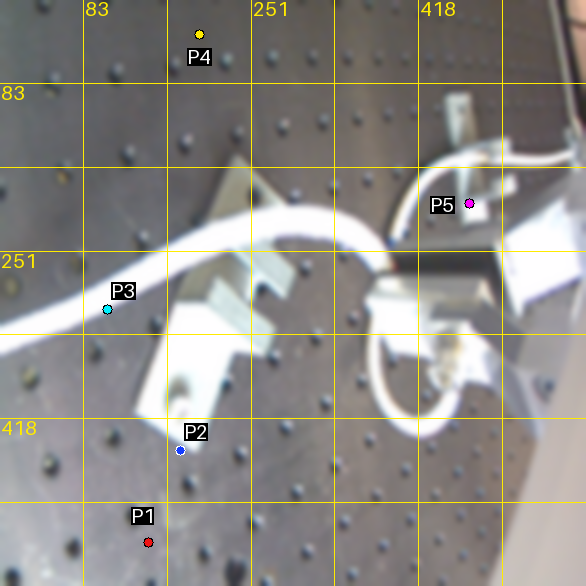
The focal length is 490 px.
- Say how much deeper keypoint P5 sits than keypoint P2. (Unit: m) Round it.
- 0.11 m
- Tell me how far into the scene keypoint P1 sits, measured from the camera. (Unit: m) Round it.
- 0.16 m
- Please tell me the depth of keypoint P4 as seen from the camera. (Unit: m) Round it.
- 0.18 m
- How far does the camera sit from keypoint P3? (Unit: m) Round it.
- 0.16 m
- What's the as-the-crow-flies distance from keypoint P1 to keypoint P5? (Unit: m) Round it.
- 0.23 m
